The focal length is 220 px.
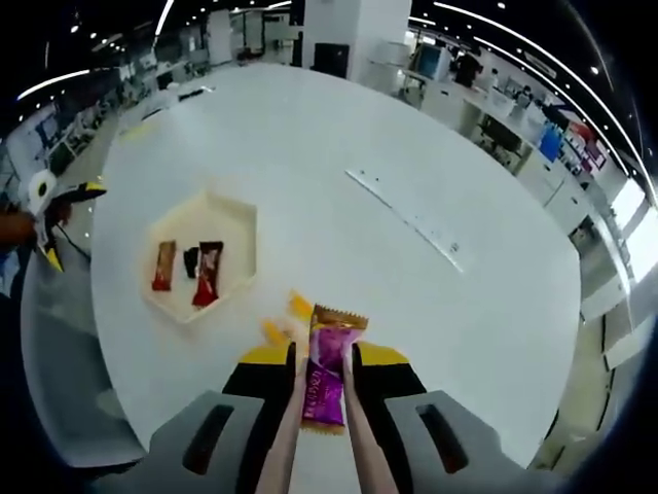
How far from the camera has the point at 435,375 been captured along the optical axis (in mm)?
226

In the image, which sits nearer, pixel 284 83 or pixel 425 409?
pixel 425 409

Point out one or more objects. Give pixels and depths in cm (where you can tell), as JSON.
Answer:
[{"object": "white ruler-like strip", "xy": [406, 218], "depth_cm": 36.7}, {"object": "purple snack packet", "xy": [327, 376]}, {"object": "cream hexagonal tray", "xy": [239, 221], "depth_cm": 32.4}]

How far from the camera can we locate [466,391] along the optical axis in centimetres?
20.9

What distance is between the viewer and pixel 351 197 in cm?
38.5

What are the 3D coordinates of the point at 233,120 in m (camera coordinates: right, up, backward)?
(-0.283, 0.394, -0.546)

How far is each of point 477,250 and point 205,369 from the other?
481 millimetres

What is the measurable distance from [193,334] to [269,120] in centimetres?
57.9

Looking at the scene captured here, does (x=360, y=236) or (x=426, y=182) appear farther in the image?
(x=426, y=182)

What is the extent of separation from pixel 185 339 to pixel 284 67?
1.602 m

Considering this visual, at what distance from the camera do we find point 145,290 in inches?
9.94

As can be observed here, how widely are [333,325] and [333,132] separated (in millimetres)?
525

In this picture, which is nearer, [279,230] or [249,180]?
[279,230]

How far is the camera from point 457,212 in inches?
15.47

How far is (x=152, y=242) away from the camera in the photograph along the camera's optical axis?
27.6cm

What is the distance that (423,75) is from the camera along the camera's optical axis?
1.525m

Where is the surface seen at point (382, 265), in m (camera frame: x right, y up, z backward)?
(0.084, -0.024, -0.313)

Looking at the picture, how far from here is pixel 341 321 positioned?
0.458ft
